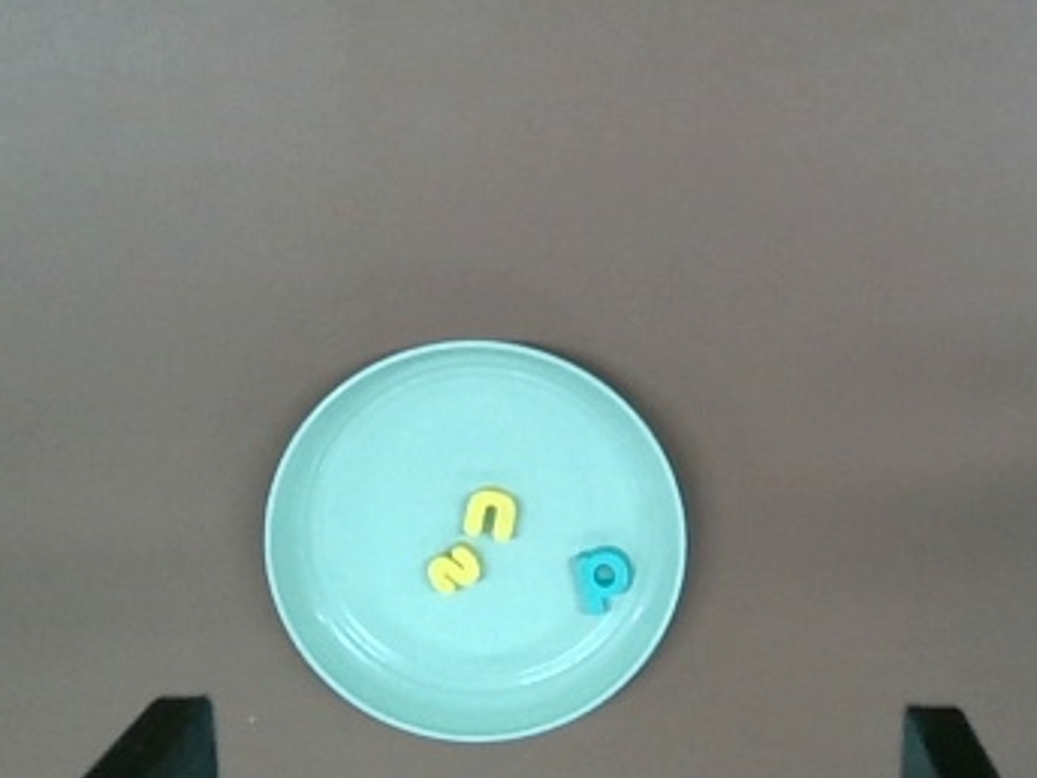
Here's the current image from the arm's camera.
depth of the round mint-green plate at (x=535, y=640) 576 millimeters
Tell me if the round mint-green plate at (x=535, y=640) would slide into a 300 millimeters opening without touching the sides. yes
